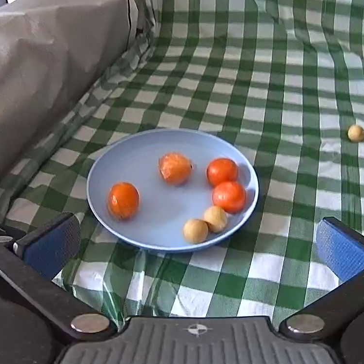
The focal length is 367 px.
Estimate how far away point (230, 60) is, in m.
0.702
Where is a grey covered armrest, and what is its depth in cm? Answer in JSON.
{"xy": [7, 68], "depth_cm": 41.4}
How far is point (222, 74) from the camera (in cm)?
67.6
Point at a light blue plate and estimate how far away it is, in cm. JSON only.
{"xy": [105, 191], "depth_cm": 41.5}
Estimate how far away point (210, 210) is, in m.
0.386
